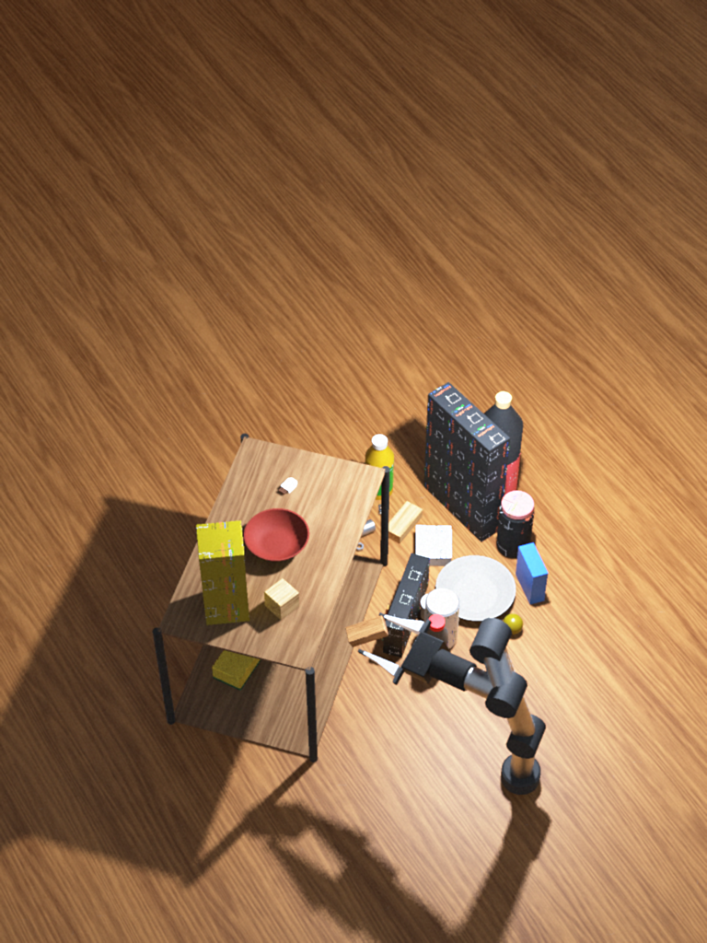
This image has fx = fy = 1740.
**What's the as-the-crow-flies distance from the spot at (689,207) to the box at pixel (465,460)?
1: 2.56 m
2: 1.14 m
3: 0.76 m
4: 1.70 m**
2

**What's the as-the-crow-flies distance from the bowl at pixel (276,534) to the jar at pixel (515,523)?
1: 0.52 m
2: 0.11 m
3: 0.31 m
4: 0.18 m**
1

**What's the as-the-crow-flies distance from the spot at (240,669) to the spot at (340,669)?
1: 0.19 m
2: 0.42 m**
1

